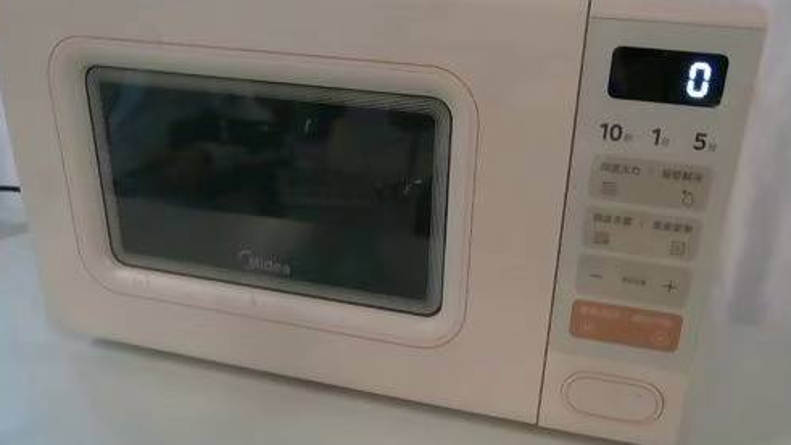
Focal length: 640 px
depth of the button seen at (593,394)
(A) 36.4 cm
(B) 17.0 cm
A
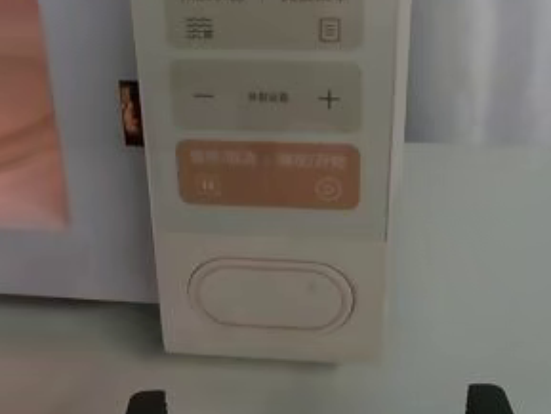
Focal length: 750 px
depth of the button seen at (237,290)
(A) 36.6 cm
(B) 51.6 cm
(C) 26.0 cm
C
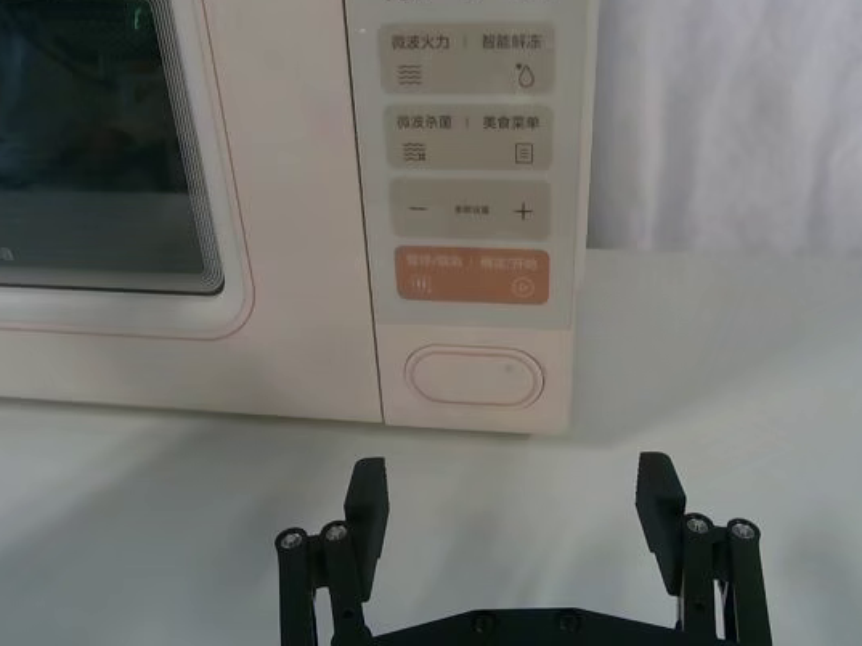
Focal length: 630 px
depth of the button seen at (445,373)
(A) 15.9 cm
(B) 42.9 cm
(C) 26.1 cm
C
